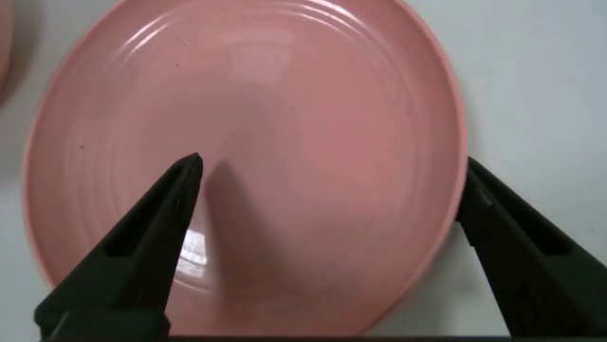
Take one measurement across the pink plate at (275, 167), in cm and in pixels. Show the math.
Actual span ≈ 17.0 cm
Endpoints: (25, 167), (467, 167)
Apparent span = 467 - 25 = 442 px
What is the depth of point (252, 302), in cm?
12.1
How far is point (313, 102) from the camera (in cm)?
13.1
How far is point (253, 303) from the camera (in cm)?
12.1
